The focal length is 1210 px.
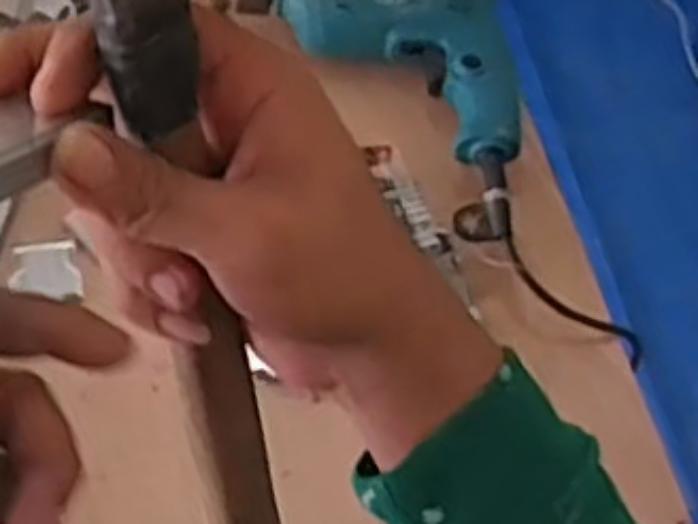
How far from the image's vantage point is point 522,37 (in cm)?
197.6

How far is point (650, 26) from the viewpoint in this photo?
5.963 ft

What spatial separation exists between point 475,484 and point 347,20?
1.949 feet

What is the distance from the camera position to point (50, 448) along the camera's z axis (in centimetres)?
32.8

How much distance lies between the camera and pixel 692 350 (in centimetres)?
159.7

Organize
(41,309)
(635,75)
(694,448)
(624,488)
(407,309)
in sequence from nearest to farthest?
1. (41,309)
2. (407,309)
3. (624,488)
4. (694,448)
5. (635,75)

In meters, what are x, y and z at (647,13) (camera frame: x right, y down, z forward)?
(0.441, -0.367, 1.828)

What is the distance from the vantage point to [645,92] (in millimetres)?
1823

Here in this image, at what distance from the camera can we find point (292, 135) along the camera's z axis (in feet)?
1.137

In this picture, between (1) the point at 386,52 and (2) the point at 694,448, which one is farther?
(2) the point at 694,448

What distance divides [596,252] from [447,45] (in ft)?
2.765

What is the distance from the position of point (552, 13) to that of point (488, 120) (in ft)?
3.734

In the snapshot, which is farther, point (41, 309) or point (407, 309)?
point (407, 309)

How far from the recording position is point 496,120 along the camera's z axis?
0.859 meters

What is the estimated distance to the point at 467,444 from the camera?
37.0 cm

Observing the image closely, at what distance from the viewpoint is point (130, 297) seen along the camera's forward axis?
0.369 metres

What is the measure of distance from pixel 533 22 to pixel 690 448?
735 millimetres

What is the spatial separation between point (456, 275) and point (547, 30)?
3.888 feet

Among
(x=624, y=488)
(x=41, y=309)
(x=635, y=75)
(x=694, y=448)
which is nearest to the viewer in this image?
(x=41, y=309)

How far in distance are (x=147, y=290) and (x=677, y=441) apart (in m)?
1.369

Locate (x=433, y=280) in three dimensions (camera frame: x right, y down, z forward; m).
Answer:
(0.025, 0.006, 0.370)

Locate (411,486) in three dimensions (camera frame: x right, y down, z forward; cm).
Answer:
(1.9, 7.0, 37.6)
